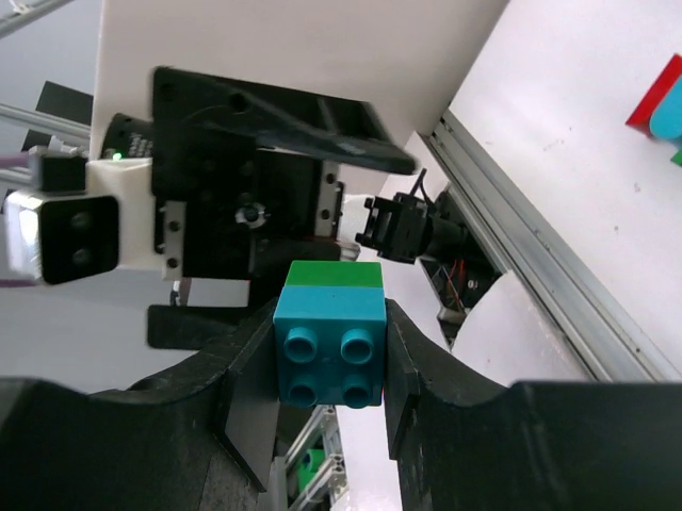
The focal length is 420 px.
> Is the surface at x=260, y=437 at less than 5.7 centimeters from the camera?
no
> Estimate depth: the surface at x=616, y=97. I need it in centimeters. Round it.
It's 42 centimeters away.
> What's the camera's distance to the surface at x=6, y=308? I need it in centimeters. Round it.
It's about 218 centimeters away.
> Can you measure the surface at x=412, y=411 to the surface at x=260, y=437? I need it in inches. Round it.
Just about 2 inches.
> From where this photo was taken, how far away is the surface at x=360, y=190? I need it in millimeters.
882 millimeters from the camera.
